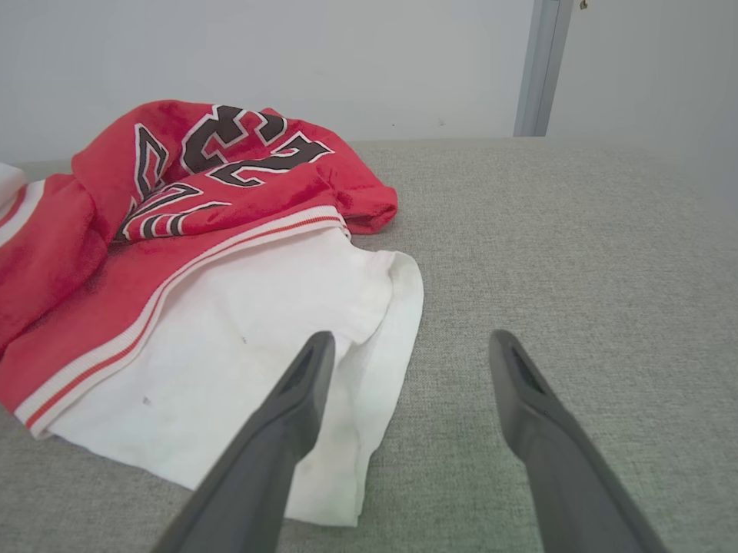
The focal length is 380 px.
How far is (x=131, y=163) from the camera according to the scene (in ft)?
0.747

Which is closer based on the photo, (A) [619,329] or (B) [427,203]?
(A) [619,329]

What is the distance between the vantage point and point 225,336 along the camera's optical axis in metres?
0.175

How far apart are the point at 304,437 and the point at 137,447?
110mm

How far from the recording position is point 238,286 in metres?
0.195

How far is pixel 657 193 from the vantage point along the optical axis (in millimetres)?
282

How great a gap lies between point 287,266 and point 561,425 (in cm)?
15.8

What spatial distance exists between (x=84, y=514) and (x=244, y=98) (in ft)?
1.595

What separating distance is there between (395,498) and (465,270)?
12.3 centimetres

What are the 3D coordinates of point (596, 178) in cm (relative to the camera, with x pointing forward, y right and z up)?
(29.7, 18.7, 8.1)

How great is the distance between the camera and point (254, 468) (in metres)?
0.069

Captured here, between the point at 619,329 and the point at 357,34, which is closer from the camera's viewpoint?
the point at 619,329

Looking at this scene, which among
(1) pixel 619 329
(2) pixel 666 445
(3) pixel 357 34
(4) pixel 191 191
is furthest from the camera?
(3) pixel 357 34

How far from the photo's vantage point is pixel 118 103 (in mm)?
508

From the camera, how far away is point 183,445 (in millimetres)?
154

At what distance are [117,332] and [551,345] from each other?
205mm

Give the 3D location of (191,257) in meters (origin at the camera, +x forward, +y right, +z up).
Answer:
(0.210, -0.094, 0.010)

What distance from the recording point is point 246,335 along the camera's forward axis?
0.174 meters

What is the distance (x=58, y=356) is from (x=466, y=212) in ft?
0.766

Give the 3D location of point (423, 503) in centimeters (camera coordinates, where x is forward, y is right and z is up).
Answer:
(13.9, 2.0, -8.5)

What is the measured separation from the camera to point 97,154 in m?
0.221

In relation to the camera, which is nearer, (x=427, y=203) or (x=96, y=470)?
(x=96, y=470)

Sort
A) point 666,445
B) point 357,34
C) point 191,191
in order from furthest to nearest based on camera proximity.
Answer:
point 357,34
point 191,191
point 666,445
